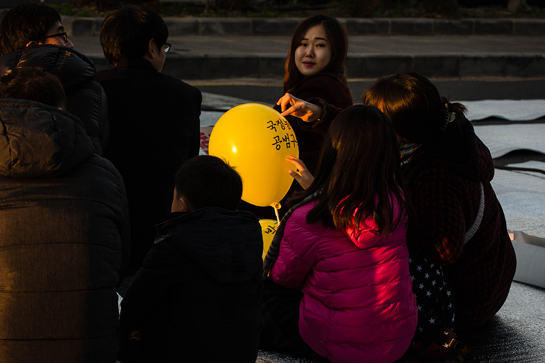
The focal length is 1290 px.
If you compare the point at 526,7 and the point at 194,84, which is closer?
the point at 194,84

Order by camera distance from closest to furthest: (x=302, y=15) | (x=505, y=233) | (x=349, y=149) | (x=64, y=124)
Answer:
(x=64, y=124) → (x=349, y=149) → (x=505, y=233) → (x=302, y=15)

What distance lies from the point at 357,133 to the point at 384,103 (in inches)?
26.4

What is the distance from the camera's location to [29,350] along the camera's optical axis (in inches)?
150

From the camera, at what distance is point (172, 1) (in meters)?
30.3

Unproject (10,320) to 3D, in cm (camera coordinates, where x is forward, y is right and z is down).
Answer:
(377, -77, 41)

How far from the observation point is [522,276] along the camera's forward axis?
6818 mm

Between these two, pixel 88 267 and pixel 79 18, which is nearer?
pixel 88 267

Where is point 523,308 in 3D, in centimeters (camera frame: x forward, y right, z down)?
(624, 122, 62)

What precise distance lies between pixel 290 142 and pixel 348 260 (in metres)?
1.69

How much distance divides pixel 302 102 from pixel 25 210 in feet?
9.66

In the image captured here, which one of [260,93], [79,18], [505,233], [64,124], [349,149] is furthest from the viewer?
[79,18]

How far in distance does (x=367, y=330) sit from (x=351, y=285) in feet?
0.62

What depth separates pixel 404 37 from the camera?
80.4 ft

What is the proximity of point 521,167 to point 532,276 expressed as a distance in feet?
13.5

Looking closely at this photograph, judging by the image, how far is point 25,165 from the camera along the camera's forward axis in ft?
11.9

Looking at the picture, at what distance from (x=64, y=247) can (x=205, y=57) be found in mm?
14629

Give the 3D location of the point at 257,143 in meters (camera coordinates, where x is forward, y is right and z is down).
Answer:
(5.96, -0.07, -0.18)

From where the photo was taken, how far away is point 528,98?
17015mm

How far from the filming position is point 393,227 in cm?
457

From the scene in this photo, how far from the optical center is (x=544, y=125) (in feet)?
43.6

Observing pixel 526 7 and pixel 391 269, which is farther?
pixel 526 7

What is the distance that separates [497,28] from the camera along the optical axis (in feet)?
86.3
